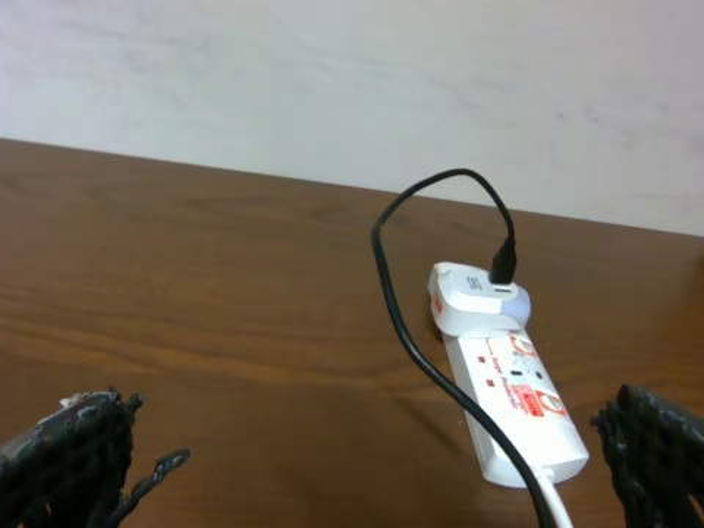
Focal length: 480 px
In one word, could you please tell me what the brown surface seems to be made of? Wood
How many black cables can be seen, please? There is one black cable.
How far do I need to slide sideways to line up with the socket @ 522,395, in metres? Right: 0.105 m.
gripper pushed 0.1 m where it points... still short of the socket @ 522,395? Yes.
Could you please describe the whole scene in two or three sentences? A white power strip with red markings lies on a brown, wood-grained surface in front of a pale wall. A white adapter is fitted at its far end, with a black cable plugged in that loops up and back towards the camera. Dark, textured gripper fingers are visible at the lower left and lower right edges.
